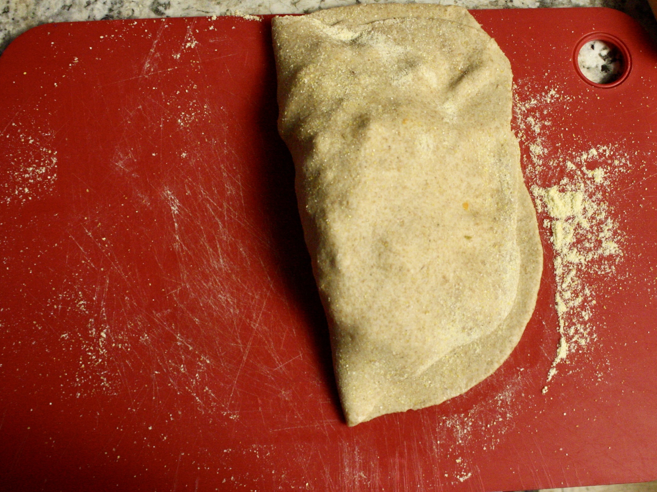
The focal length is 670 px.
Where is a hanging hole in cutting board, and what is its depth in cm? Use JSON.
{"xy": [601, 60], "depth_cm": 36.1}
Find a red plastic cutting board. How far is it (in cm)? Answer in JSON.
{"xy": [233, 307], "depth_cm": 33.4}
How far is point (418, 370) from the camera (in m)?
0.316
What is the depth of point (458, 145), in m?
0.318
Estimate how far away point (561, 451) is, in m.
0.328
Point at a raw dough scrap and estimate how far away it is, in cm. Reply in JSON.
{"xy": [408, 196], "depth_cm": 30.7}
